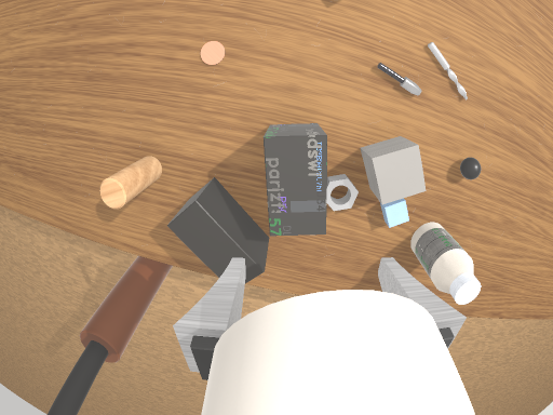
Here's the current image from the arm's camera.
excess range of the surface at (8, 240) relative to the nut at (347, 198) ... 0.88 m
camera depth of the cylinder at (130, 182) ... 0.23 m
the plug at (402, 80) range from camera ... 0.24 m
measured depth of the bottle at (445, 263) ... 0.24 m
